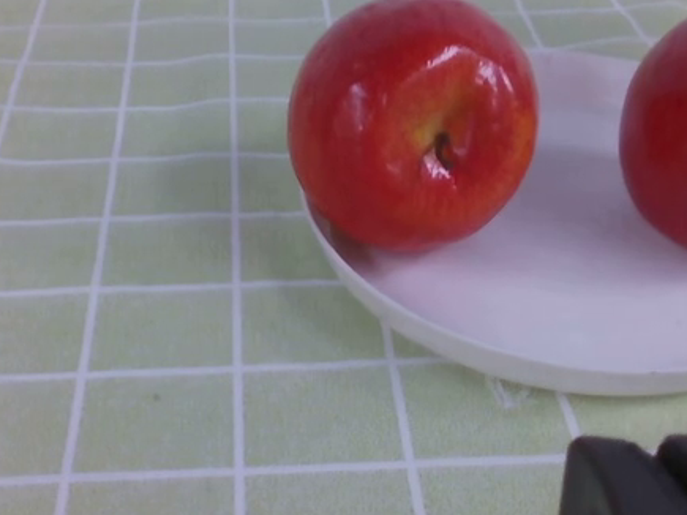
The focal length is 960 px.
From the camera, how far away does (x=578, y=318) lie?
0.31m

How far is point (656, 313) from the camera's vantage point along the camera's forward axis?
315mm

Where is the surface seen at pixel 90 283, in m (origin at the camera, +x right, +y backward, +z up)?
(-0.086, -0.320, -0.009)

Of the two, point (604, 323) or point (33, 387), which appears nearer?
point (33, 387)

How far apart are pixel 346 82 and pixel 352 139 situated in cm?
1.7

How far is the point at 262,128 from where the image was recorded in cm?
39.9

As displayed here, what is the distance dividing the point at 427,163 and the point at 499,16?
21.6 centimetres

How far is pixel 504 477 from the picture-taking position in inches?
10.44

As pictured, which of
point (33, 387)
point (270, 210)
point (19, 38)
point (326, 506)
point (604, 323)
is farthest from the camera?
point (19, 38)

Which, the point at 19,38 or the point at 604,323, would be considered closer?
the point at 604,323

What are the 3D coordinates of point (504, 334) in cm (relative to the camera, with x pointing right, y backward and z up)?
(5.1, -30.6, -2.4)

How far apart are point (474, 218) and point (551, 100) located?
0.12 m

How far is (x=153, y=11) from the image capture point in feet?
1.57

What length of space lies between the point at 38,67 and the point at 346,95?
0.21 meters

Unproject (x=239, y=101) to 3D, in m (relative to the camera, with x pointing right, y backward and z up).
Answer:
(-0.045, -0.415, 0.067)

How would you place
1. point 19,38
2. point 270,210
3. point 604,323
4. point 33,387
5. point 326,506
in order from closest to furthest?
1. point 326,506
2. point 33,387
3. point 604,323
4. point 270,210
5. point 19,38

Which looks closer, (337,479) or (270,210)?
(337,479)

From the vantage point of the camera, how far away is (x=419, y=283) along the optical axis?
1.057ft

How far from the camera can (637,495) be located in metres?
0.10

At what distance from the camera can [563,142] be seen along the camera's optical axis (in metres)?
0.39

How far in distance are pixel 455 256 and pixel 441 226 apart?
0.109 ft

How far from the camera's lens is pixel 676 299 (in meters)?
0.32

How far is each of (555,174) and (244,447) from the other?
6.80 inches
